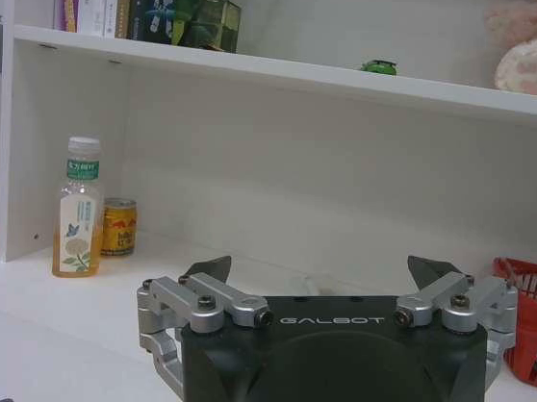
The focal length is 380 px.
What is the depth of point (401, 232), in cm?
65.1
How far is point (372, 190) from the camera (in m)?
0.65
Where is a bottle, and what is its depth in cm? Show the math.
Position in the image: (78, 238)
Opposite edges: (76, 276), (84, 137)
Size in pixels = sqrt((84 - 76)^2 + (276 - 137)^2) = 139 px
True size ≈ 20.3 cm
Distance from the camera = focal length * true size / size in pixels = 380 * 20.3 / 139 = 55.5 cm
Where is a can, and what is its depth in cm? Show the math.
Position in the image: (120, 210)
Opposite edges: (117, 255), (122, 198)
Size in pixels = sqrt((122 - 117)^2 + (255 - 198)^2) = 57 px
True size ≈ 9.6 cm
Distance from the camera = focal length * true size / size in pixels = 380 * 9.6 / 57 = 64.0 cm
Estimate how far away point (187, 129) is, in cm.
72.7
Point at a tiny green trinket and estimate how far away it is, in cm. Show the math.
Position in the image: (379, 65)
Opposite edges: (363, 64), (396, 69)
Size in pixels = sqrt((396 - 363)^2 + (69 - 64)^2) = 33 px
True size ≈ 4.0 cm
Distance from the camera = focal length * true size / size in pixels = 380 * 4.0 / 33 = 46.1 cm
